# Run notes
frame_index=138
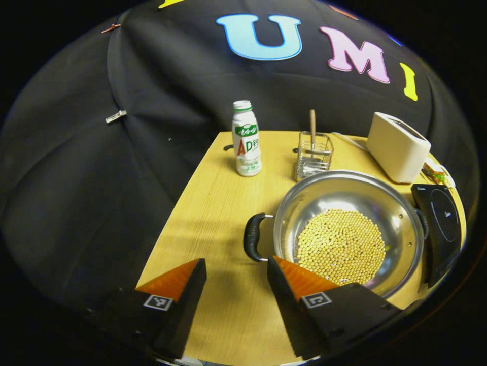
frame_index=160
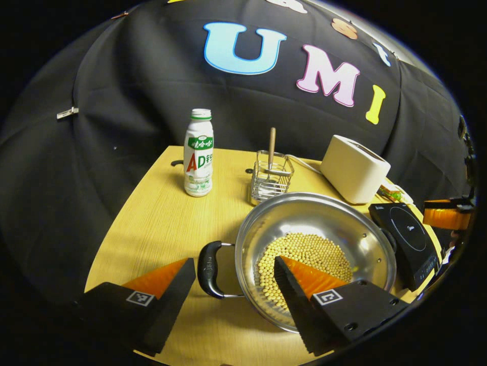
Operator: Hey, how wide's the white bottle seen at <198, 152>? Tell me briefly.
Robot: Probably around 0.054 m.
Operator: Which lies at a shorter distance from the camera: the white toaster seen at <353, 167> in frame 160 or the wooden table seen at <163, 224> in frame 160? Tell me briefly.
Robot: the wooden table
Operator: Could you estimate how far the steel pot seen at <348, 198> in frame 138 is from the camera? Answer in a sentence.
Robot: The steel pot seen at <348, 198> in frame 138 sits about 0.283 m away.
